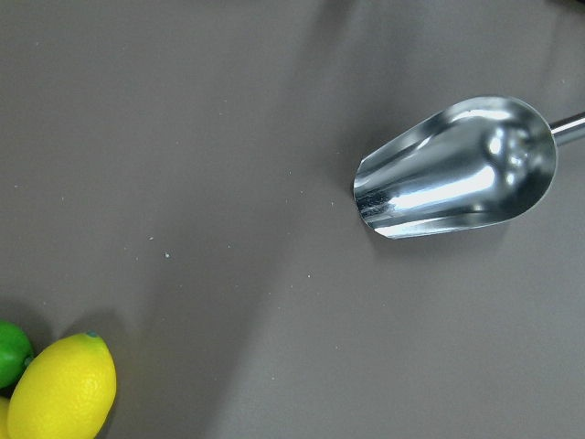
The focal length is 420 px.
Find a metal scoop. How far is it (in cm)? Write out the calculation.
Position in the image: (473, 165)
Endpoints: (353, 190), (567, 142)
Apparent size = sqrt((567 - 353)^2 + (190 - 142)^2) = 219 px
Real size: about 17.6 cm
Depth = focal length * real size / apparent size = 420 * 17.6 / 219 = 33.8 cm
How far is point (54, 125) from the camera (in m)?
0.36
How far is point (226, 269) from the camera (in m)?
0.35
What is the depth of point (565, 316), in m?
0.34
